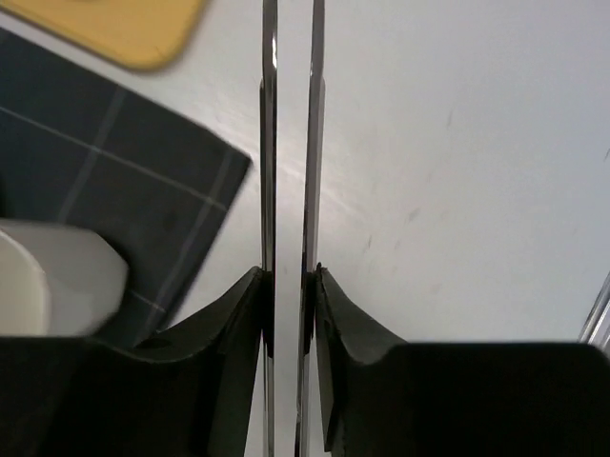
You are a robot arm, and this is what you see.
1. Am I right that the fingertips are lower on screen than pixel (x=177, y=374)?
No.
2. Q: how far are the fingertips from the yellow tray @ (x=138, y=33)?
238 millimeters in a straight line.
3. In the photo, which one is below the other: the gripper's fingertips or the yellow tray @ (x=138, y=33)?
In the photo, the gripper's fingertips are below the yellow tray @ (x=138, y=33).
